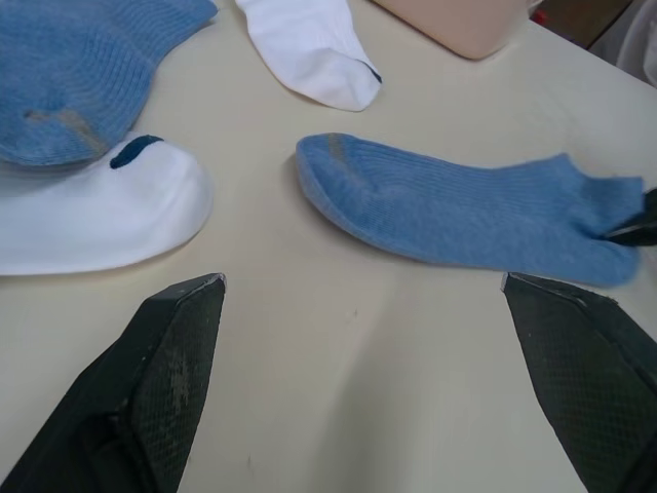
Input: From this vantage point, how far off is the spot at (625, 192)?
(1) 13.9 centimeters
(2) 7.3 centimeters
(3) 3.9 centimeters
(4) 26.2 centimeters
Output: 4
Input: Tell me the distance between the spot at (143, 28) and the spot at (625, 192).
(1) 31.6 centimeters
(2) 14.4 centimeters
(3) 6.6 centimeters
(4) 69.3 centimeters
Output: 1
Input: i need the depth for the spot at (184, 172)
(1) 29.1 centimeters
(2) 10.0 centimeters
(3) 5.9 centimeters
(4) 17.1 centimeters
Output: 4
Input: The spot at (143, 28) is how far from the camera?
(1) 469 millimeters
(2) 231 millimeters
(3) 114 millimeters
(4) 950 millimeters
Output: 2
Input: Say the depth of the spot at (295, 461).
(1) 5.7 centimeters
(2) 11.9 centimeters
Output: 2
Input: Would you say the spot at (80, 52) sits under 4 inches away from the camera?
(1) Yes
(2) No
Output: 2
